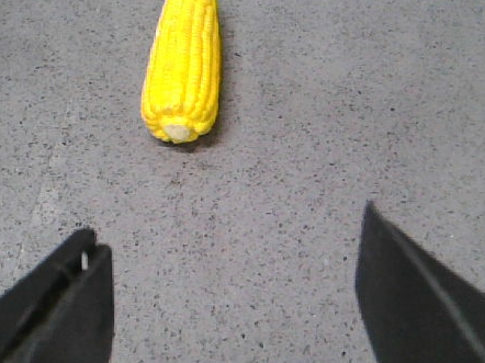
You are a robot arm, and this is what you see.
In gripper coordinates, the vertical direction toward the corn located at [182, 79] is down.
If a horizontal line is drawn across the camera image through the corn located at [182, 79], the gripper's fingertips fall below it.
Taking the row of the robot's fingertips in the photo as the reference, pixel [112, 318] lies below it.
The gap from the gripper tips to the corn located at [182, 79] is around 0.24 m.
